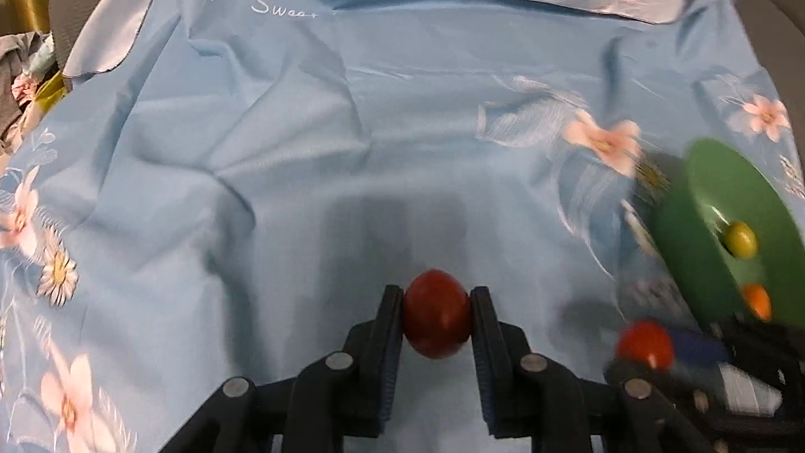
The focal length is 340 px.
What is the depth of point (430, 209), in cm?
23.7
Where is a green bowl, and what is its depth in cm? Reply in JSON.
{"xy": [714, 213], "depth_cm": 28.3}
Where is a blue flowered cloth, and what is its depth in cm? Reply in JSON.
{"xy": [339, 136], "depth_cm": 22.0}
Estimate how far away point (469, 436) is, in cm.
15.9
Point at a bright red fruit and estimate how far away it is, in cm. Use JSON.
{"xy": [644, 342], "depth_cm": 13.0}
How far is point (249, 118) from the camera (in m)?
0.222
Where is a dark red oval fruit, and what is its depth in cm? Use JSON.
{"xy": [436, 314], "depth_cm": 10.5}
